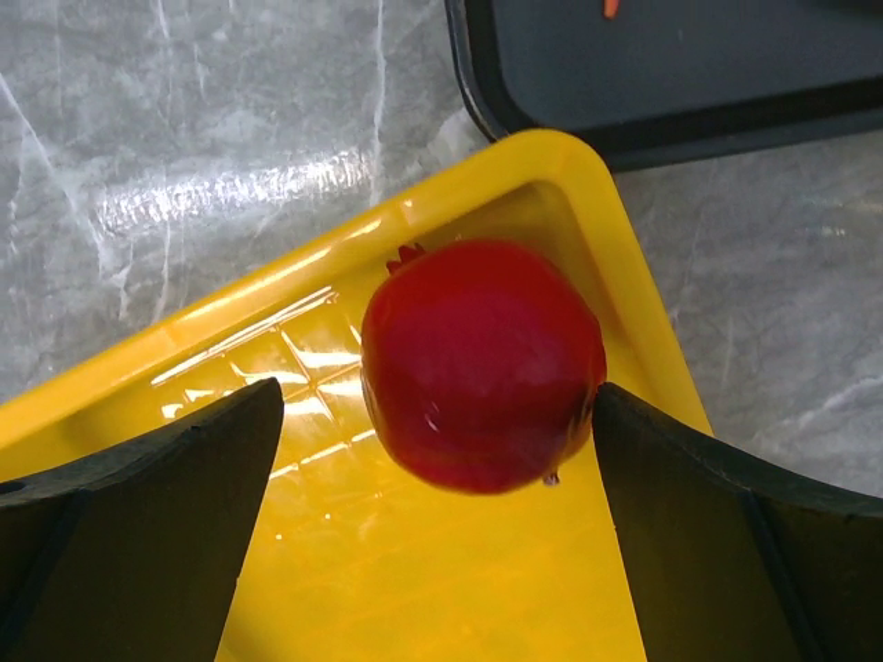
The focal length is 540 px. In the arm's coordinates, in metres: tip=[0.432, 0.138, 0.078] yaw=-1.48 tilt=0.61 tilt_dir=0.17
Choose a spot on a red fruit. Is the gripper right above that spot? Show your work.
Red fruit: at (483, 362)
Where the gripper would land: (433, 395)
Error right in the image ≈ 0.014 m
Error up in the image ≈ 0.013 m
Image right, in the arm's axes = (cos(yaw), sin(yaw)) = (cos(-1.48), sin(-1.48)) = (0.091, -0.996)
Image up, in the arm's axes = (-sin(yaw), cos(yaw)) = (0.996, 0.091)
Move = error right * image right + error up * image up = 0.014 * (0.091, -0.996) + 0.013 * (0.996, 0.091) = (0.014, -0.013) m
Goal = tip + move = (0.432, 0.138) + (0.014, -0.013) = (0.446, 0.125) m
Length of the move = sqrt(0.014^2 + (-0.013)^2) = 0.019 m
Lined up (within 0.02 m)? 0.019 < 0.02, so yes
